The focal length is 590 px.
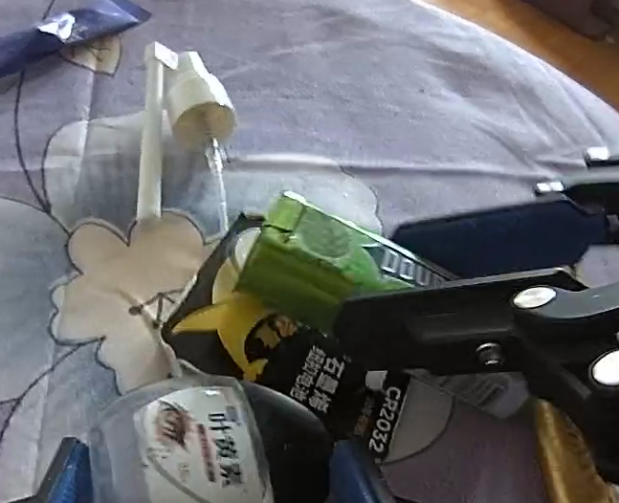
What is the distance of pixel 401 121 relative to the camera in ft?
0.766

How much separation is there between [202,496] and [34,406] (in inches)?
2.11

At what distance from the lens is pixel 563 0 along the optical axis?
7.289ft

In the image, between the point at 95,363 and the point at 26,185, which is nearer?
the point at 95,363

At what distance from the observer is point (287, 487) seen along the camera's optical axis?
103 mm

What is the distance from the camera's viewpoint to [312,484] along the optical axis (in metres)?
0.108

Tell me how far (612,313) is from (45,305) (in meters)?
0.129

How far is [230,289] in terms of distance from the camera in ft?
0.487

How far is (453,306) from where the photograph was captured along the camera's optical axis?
0.370ft

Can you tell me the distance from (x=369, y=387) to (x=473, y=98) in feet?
0.549

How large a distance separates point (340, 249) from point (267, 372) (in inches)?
1.36

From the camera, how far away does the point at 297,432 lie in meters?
0.110

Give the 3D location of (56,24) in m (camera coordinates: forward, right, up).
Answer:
(0.213, -0.098, 0.095)

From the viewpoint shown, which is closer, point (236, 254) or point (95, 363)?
point (95, 363)

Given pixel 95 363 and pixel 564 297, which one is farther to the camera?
pixel 95 363

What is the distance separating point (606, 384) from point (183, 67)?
0.565 ft

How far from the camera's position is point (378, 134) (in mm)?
224

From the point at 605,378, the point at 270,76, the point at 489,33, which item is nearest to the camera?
the point at 605,378

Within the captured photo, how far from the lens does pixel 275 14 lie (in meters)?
0.271

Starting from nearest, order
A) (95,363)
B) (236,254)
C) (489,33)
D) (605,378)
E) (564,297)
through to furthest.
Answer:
(605,378)
(564,297)
(95,363)
(236,254)
(489,33)

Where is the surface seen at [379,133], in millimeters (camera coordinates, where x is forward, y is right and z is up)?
(225, 28, 45)

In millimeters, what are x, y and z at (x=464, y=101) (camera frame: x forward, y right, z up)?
(257, 71, 68)

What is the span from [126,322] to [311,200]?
0.074 metres
